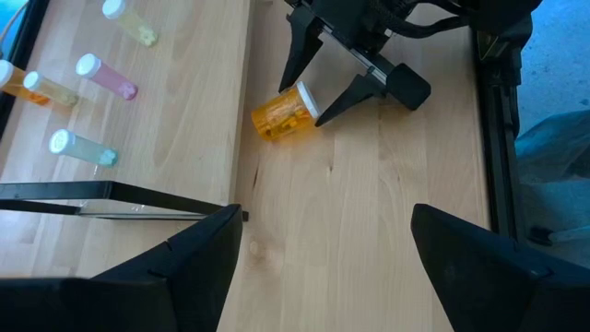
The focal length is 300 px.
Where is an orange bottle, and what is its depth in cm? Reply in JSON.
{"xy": [283, 112], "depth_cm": 31.5}
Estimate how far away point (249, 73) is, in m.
0.388
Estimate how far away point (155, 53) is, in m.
0.385
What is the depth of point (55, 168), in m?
0.445
